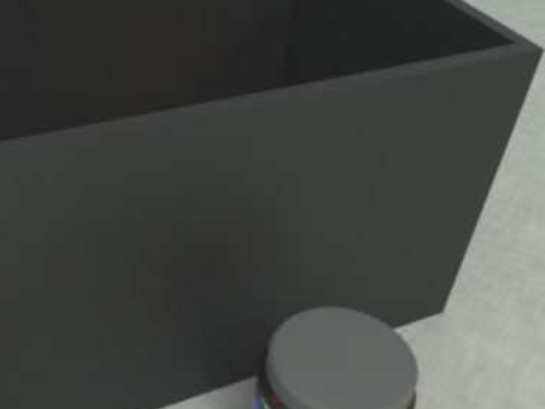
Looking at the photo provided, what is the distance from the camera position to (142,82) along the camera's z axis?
677 millimetres

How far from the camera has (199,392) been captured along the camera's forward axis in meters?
0.54

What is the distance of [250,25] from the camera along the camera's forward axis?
705 millimetres

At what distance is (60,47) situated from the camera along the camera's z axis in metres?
0.62

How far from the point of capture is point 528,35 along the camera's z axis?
3.619 feet

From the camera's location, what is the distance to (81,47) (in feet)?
2.06

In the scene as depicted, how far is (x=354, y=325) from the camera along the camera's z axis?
0.45 metres

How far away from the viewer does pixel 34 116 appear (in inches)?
25.18
